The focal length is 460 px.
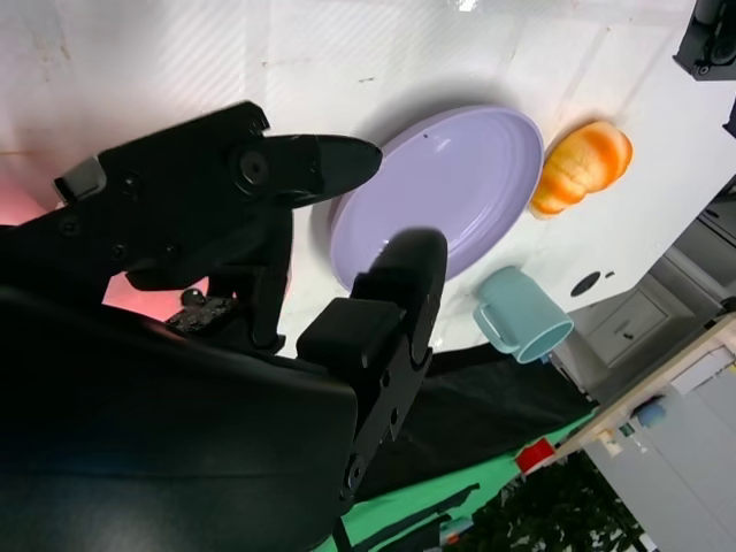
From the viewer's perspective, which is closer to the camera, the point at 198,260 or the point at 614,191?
the point at 198,260

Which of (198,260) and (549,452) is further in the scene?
(549,452)

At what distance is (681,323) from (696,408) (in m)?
0.475

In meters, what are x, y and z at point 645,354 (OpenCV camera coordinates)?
(1.202, 0.331, 1.969)

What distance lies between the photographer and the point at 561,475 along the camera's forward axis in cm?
434.0

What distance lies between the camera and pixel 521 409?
1.066 metres

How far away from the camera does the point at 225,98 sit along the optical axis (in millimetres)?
248

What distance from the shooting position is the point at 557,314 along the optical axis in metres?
0.508

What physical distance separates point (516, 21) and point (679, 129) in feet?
1.073

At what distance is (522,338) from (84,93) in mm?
447

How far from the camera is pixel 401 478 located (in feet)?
2.854

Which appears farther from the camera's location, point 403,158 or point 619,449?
point 619,449

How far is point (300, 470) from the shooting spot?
72mm

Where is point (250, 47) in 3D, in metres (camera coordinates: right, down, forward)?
(-0.063, -0.121, 0.234)

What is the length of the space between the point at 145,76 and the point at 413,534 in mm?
1233

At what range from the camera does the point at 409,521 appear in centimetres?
104.6

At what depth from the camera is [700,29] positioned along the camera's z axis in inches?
8.12
